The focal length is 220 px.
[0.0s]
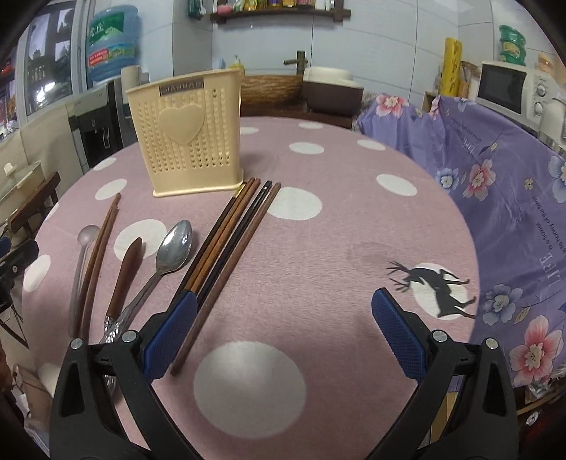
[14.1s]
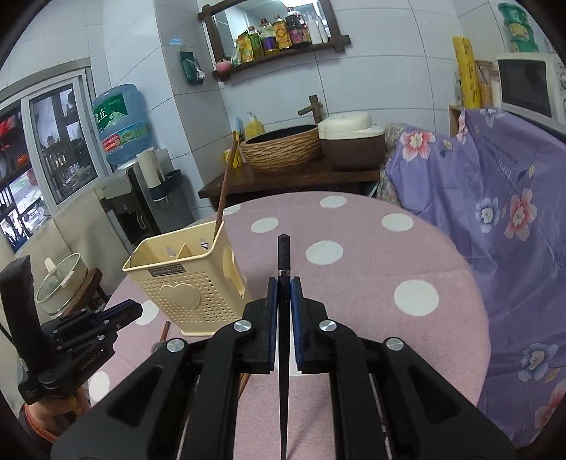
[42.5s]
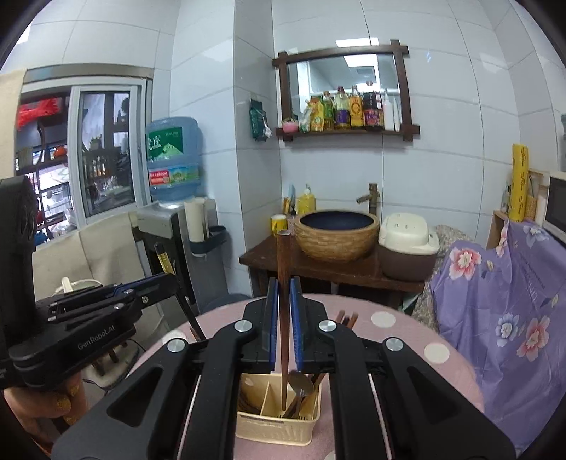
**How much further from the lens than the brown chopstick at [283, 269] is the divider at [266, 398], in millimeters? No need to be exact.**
105 millimetres

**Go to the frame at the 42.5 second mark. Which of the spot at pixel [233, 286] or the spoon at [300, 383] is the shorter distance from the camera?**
the spoon at [300, 383]

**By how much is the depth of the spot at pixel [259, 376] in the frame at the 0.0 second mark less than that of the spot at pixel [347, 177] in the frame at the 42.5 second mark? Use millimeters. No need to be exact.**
1003 millimetres

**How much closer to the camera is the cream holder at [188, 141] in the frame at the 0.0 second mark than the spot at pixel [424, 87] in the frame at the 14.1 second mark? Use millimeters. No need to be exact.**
545 millimetres

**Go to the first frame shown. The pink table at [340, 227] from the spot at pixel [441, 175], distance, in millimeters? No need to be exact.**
815 millimetres

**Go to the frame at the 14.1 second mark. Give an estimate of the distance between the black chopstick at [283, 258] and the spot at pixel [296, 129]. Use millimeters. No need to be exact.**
1071 millimetres

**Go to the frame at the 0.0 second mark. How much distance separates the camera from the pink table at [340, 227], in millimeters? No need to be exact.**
231 millimetres

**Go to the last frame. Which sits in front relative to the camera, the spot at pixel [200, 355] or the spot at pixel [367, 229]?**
the spot at pixel [200, 355]

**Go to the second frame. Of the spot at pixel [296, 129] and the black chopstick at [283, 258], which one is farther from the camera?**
the spot at pixel [296, 129]

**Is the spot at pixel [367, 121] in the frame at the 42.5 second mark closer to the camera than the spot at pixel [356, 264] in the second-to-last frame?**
no

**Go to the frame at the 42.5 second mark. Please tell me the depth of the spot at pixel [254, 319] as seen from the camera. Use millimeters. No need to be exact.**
87 millimetres

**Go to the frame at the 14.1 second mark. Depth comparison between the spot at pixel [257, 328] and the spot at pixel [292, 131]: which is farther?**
the spot at pixel [292, 131]

